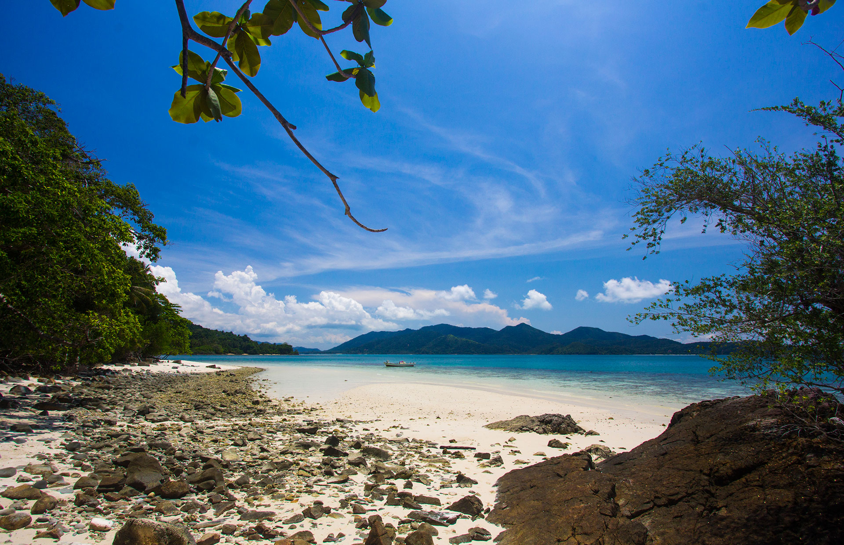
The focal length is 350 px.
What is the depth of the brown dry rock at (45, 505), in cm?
377.1
